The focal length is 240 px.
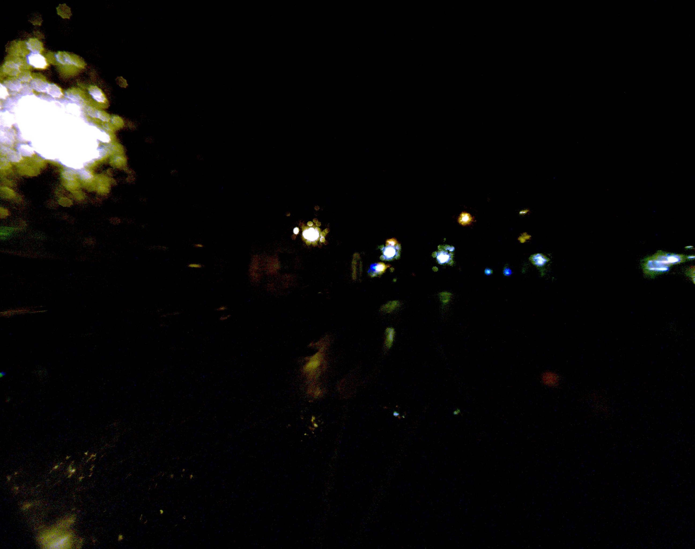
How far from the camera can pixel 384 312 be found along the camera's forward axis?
10.8 metres

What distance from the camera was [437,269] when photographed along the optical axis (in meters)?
49.7

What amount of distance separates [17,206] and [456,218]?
161 ft

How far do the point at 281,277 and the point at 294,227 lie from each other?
334 centimetres

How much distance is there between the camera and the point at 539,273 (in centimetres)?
3365

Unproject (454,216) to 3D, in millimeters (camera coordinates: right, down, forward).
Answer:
(19773, -11277, 45578)

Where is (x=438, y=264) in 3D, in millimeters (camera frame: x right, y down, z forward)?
(18189, -2631, 49658)

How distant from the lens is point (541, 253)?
33.4m

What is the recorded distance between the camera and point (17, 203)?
5.10m

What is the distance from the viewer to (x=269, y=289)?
43.9 ft

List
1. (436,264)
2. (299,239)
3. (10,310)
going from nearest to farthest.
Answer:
(10,310)
(299,239)
(436,264)

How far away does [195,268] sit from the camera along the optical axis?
9.67 meters

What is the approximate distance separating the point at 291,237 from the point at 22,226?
10.5m

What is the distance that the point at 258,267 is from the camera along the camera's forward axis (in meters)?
12.9

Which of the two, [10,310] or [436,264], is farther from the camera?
[436,264]

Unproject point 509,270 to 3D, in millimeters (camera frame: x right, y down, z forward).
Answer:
(23890, -966, 36310)

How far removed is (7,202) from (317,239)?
1346cm

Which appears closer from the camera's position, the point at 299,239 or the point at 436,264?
the point at 299,239

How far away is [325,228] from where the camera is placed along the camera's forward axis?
18029mm

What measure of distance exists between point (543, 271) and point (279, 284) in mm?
37364

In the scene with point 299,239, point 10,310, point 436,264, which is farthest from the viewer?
point 436,264

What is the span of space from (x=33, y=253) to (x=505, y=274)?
145 feet
